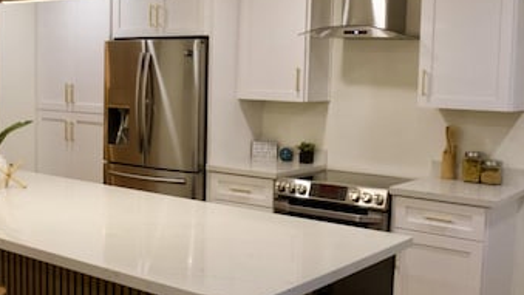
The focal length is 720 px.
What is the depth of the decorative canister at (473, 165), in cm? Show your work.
Edge pixels: (473, 150), (469, 182)
True span: about 19.0 cm
Span in the image = sqrt((473 - 469)^2 + (182 - 150)^2) = 32 px
Depth = focal length * true span / span in the image = 720 * 19.0 / 32 = 427.5 cm
